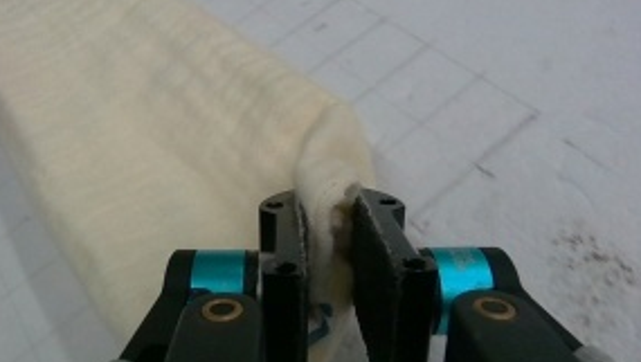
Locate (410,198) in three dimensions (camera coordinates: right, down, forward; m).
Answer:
(0.023, 0.005, 0.129)

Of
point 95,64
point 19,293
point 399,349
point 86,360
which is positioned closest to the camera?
point 399,349

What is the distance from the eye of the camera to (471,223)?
0.404 feet

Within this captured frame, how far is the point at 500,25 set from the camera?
0.16 m

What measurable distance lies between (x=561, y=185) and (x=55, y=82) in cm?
16.7

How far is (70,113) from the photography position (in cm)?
16.3

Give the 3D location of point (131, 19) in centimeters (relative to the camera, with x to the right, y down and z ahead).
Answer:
(-7.3, -6.2, 18.7)

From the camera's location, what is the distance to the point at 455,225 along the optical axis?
0.12m

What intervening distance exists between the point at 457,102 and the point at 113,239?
0.10 metres

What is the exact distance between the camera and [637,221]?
0.12 m

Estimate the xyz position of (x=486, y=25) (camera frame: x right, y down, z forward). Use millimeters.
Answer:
(51, -48, 159)

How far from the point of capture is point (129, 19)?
18.7cm

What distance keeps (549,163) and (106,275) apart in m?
0.11

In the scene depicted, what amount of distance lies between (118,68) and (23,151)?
4.4 centimetres

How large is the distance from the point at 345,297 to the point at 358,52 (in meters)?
0.09

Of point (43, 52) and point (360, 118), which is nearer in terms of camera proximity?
point (360, 118)

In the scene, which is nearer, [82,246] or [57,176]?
[82,246]

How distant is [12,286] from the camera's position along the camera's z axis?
0.424ft

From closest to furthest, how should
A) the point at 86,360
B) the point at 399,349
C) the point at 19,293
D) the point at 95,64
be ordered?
the point at 399,349
the point at 86,360
the point at 19,293
the point at 95,64

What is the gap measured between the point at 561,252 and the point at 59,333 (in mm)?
125

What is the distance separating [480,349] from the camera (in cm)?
6.3

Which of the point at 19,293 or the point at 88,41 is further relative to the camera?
the point at 88,41

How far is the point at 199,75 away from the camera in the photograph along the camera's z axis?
0.538ft
